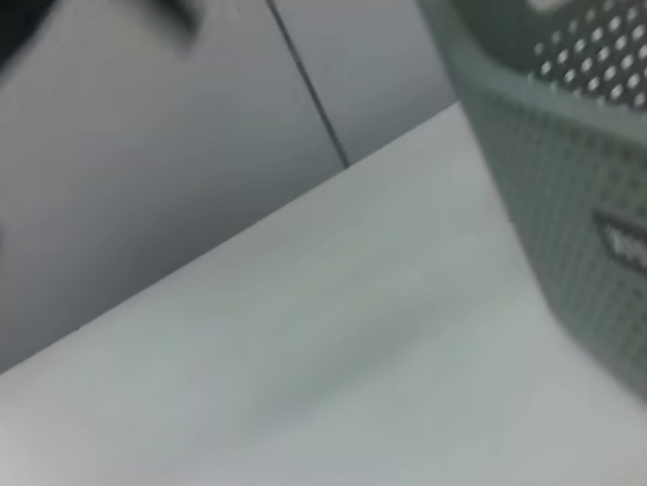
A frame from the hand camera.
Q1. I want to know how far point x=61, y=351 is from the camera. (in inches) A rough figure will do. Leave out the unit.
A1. 30

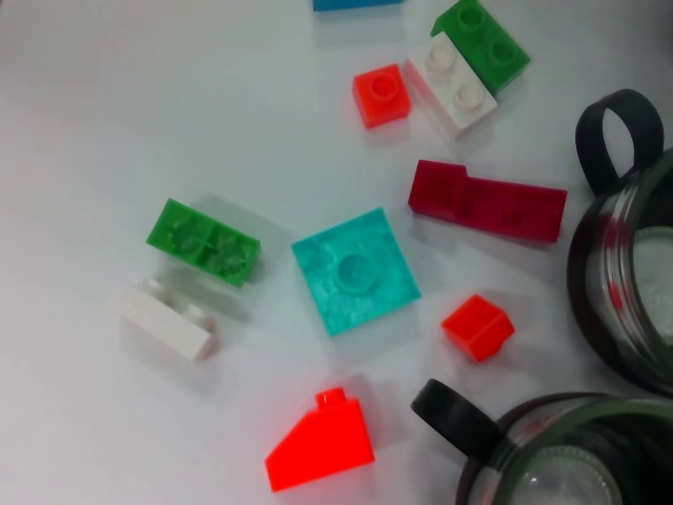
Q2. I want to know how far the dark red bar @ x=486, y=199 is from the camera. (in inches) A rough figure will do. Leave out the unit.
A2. 8

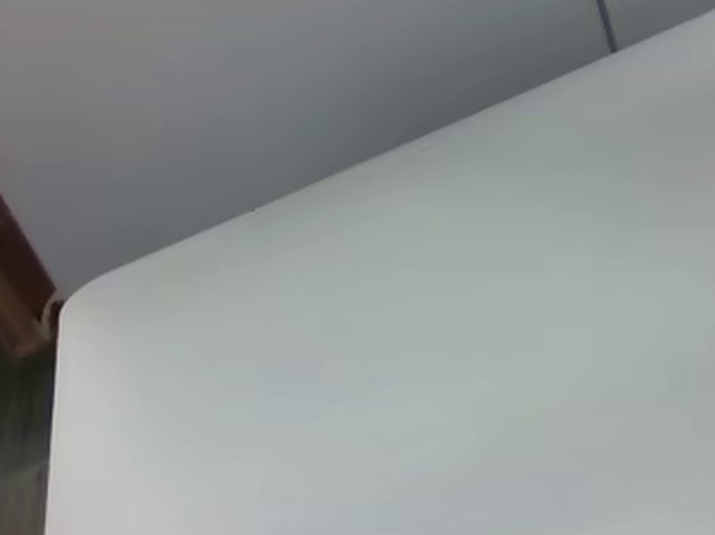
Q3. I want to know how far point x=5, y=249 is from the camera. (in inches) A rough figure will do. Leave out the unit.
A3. 91

